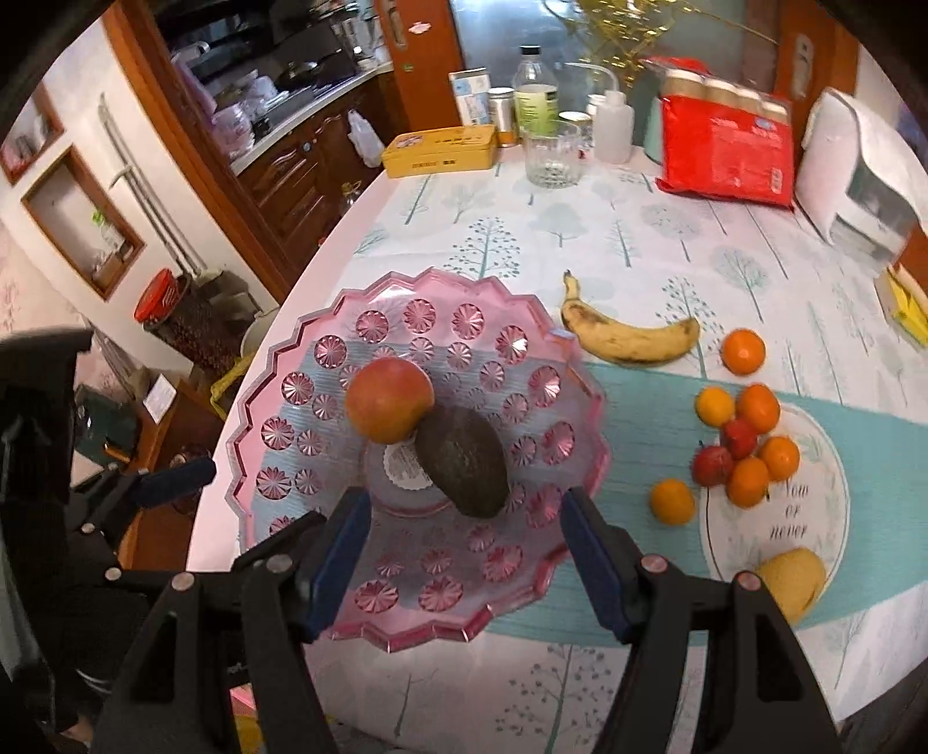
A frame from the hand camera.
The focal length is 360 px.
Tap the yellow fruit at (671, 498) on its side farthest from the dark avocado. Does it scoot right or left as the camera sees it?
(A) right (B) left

(B)

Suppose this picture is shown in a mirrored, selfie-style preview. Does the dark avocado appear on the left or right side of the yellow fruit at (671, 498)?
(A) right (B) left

(A)

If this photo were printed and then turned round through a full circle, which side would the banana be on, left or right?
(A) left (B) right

(B)

